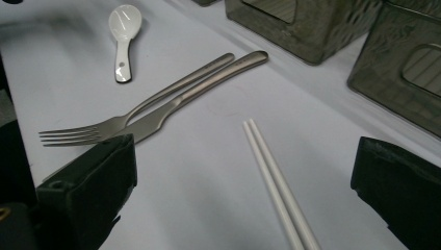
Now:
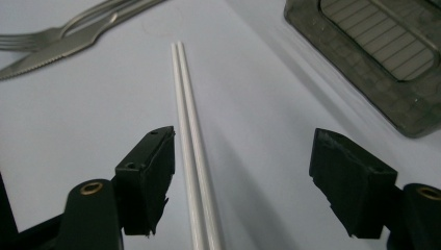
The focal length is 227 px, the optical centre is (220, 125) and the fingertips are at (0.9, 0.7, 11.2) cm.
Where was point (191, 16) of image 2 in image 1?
[255, 93]
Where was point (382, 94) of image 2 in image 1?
out of view
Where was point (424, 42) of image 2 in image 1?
out of view
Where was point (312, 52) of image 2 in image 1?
[391, 117]
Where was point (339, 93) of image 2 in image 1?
out of view
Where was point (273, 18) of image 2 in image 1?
[337, 88]
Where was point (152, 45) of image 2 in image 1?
[222, 125]
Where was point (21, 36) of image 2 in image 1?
[85, 129]
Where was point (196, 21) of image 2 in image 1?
[260, 98]
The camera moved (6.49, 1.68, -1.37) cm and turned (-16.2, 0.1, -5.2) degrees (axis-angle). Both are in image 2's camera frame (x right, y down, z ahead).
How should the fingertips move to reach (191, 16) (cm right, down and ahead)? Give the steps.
Same point in image 1: (255, 93)
Lens distortion: small
Corrected for the turn = (255, 93) rotated by (16.2, -0.1, 5.2) degrees = (264, 27)
Disparity in x = 264 - 191 = 73 px
Pixels from centre = 264 - 220 = 44 px
Depth = (focal length · move right - pixels from centre · move ahead) / disparity = (227 · 6.49 - 44 · (-1.37)) / 73 = (1473.23 - (-60.28)) / 73 = 1533.51 / 73 = 21.0 cm
Right of the camera = (x - centre x) · depth / focal length = (191 - 220) · 21.0 / 227 = -2.7 cm
Down from the camera = (y - centre y) · depth / focal length = (16 - 125) · 21.0 / 227 = -10.1 cm
Offset = (right, down, depth) - fingertips = (-2.7, -10.1, 21.0) - (0.9, 0.7, 11.2) = (-3.6, -10.8, 9.8) cm
Is that point where the fingertips would close? no
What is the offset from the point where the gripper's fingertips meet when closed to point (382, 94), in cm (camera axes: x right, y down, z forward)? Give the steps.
Same point in image 1: out of view, so can't triangulate
Depth ≈ 15.6 cm
Right of the camera ≈ 11.3 cm
Down from the camera ≈ -2.1 cm
Offset = (right, down, depth) - fingertips = (11.3, -2.1, 15.6) - (0.9, 0.7, 11.2) = (10.4, -2.8, 4.4) cm
Is that point where the fingertips would close? no
